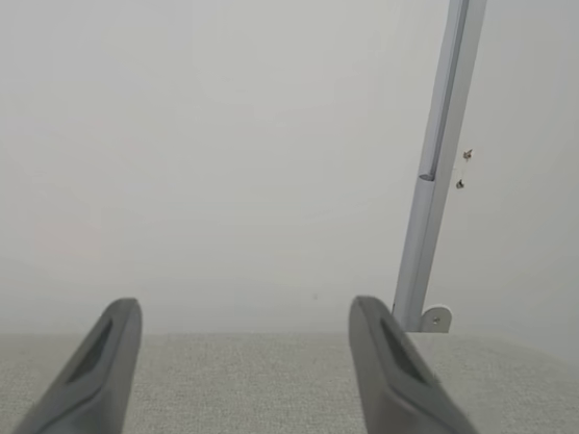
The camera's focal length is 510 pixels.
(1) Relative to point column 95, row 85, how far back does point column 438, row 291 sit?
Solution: 24.7 centimeters
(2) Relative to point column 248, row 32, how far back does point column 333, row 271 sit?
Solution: 13.3 centimeters
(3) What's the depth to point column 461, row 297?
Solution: 77.1 centimeters
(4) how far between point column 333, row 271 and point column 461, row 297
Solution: 22.3 centimeters
